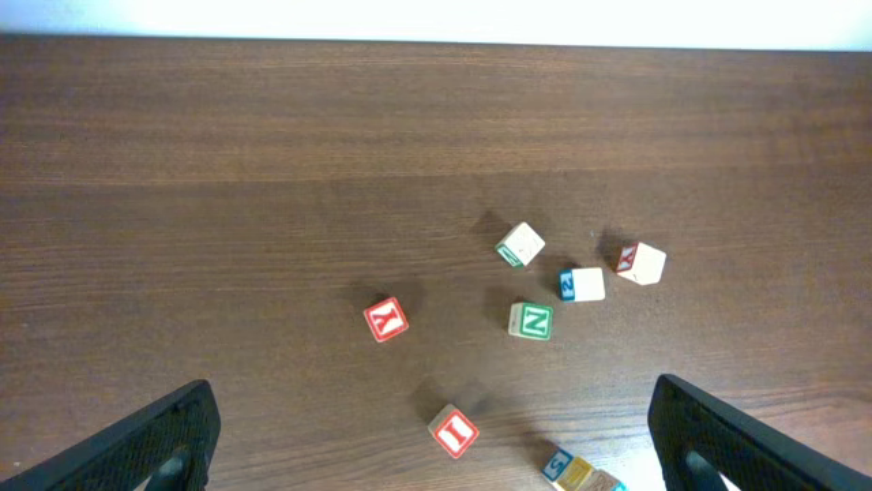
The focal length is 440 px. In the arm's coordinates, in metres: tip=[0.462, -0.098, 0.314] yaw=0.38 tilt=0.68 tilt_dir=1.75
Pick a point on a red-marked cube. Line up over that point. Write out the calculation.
Red-marked cube: at (386, 318)
Going straight down, the gripper lands at: (380, 355)
Offset right in the image ~ 0.003 m
Offset up in the image ~ 0.033 m
Image right, in the arm's axes = (cos(yaw), sin(yaw)) = (cos(0.38), sin(0.38)) = (0.929, 0.371)
Image up, in the arm's axes = (-sin(yaw), cos(yaw)) = (-0.371, 0.929)
Move = offset right * image right + offset up * image up = 0.003 * (0.929, 0.371) + 0.033 * (-0.371, 0.929) = (-0.009, 0.032) m
Target = tip + move = (0.462, -0.098) + (-0.009, 0.032) = (0.453, -0.066) m
Distance to move = sqrt((-0.009)**2 + 0.032**2) = 0.033 m
Lined up before moving (within 0.02 m)? 0.033 >= 0.02, so no
